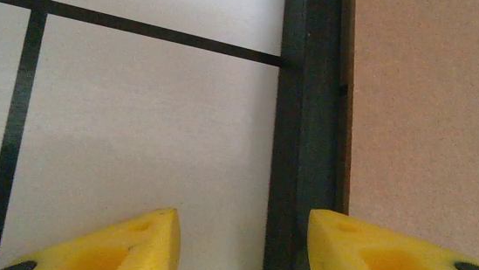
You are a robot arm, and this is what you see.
end effector centering move for the plain brown fibreboard backing board at pixel [434, 89]	Right by 8.5 cm, then up by 0.9 cm
approach-axis distance from fingertips to the plain brown fibreboard backing board at pixel [434, 89]	7.0 cm
